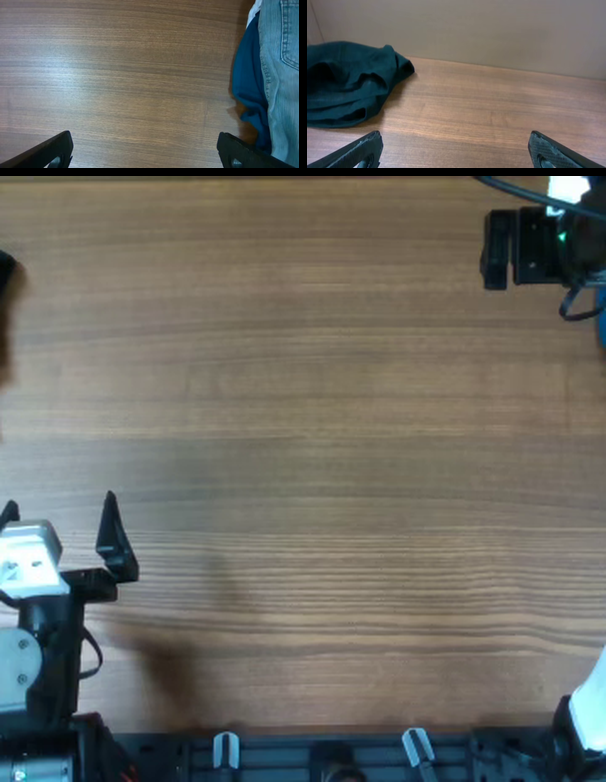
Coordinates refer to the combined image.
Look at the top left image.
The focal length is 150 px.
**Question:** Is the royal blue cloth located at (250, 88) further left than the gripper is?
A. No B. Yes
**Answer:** A

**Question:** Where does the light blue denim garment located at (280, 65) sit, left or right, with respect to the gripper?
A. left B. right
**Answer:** B

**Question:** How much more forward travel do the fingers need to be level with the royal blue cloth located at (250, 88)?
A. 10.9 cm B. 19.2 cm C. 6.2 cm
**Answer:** B

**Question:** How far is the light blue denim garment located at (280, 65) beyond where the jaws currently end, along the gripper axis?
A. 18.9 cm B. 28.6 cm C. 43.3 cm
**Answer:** A

